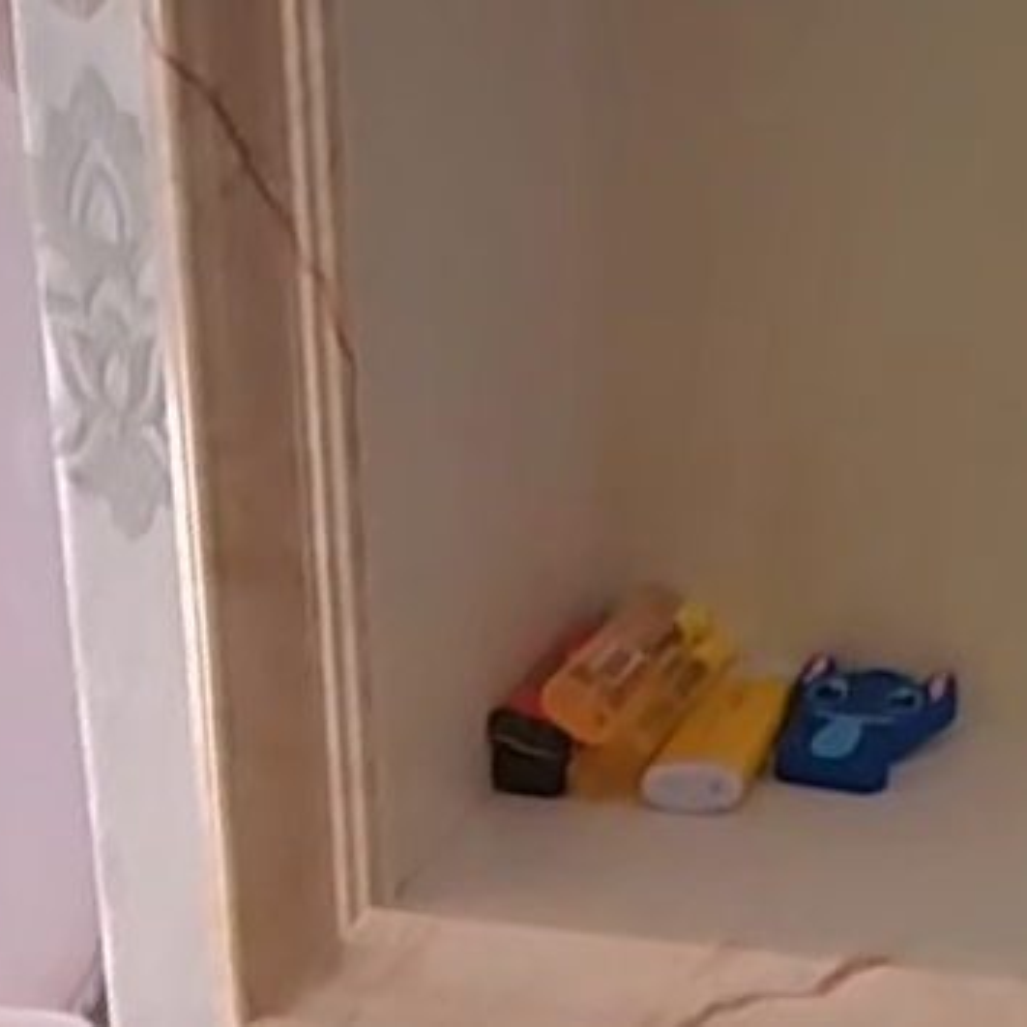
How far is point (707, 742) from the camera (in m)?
0.45
